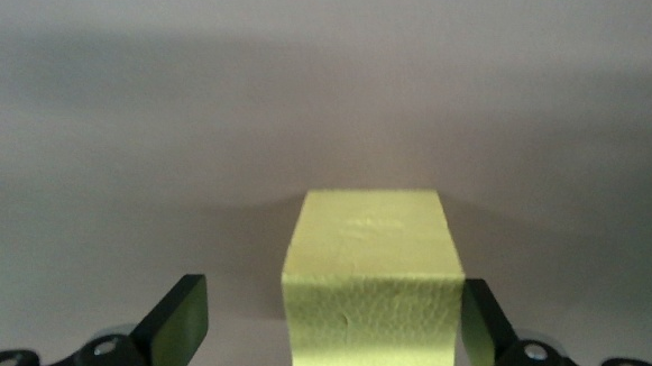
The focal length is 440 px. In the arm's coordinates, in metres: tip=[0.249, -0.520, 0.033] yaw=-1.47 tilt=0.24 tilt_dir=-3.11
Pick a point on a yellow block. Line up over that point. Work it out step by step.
Yellow block: pixel (370, 294)
Going straight down, the gripper lands at: (335, 300)
Offset right in the picture: about 0.013 m
Offset up in the picture: about 0.019 m
Picture right, in the arm's axes = (cos(yaw), sin(yaw)) = (cos(-1.47), sin(-1.47)) = (0.101, -0.995)
Picture up, in the arm's axes = (-sin(yaw), cos(yaw)) = (0.995, 0.101)
Move = offset right * picture right + offset up * picture up = 0.013 * (0.101, -0.995) + 0.019 * (0.995, 0.101) = (0.020, -0.011) m
Target = tip + move = (0.249, -0.520) + (0.020, -0.011) = (0.269, -0.531) m
Length of the move = sqrt(0.020^2 + (-0.011)^2) = 0.023 m
Lined up before moving (within 0.02 m)? 0.023 >= 0.02, so no
